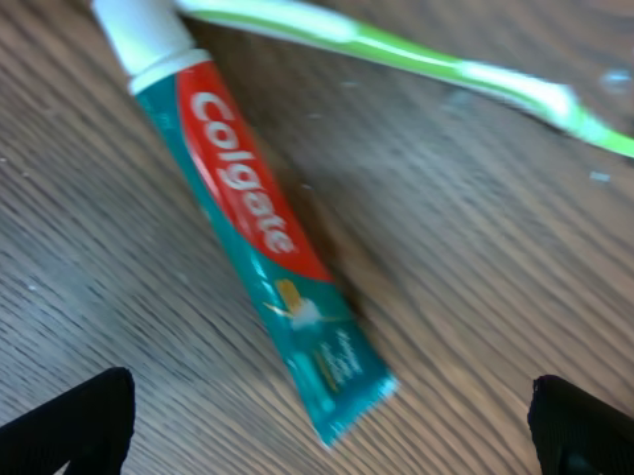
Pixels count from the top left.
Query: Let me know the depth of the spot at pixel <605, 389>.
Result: 16.9 centimeters
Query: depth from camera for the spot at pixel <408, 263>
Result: 14.5 centimeters
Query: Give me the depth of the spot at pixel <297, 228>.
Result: 12.6 centimeters
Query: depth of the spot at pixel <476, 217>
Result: 14.3 centimeters
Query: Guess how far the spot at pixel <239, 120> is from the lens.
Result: 11.5 centimeters
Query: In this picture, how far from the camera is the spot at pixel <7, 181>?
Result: 12.8 centimeters
